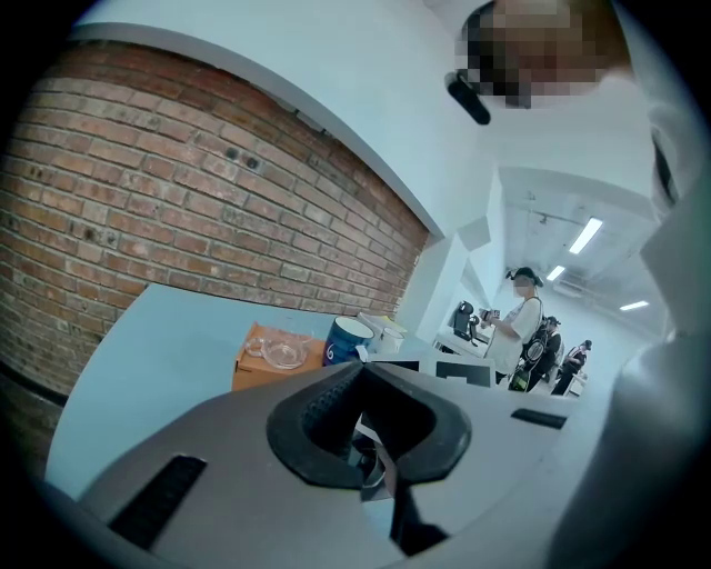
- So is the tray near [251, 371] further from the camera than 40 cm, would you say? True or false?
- False
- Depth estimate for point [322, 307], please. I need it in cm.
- 73.9 cm.
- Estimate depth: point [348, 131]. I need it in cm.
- Roughly 43.0 cm.
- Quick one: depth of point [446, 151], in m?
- Roughly 0.726 m from the viewpoint.
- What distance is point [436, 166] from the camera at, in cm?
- Close to 71.1 cm.
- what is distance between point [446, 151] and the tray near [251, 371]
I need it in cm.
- It's about 119.2 cm.
